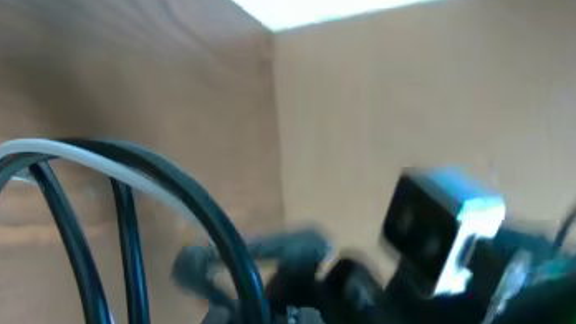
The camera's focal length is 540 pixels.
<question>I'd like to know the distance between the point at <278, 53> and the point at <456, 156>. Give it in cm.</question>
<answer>They're about 36.9 centimeters apart.</answer>
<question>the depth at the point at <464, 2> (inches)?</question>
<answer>Somewhere near 35.2 inches.</answer>
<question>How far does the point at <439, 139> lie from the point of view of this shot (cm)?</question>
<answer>That's 90.3 centimeters.</answer>
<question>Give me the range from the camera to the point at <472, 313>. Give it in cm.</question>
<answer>It's about 23.8 centimeters away.</answer>
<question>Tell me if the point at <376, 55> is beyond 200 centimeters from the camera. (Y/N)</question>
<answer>N</answer>
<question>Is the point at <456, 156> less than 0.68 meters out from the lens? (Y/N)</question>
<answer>N</answer>
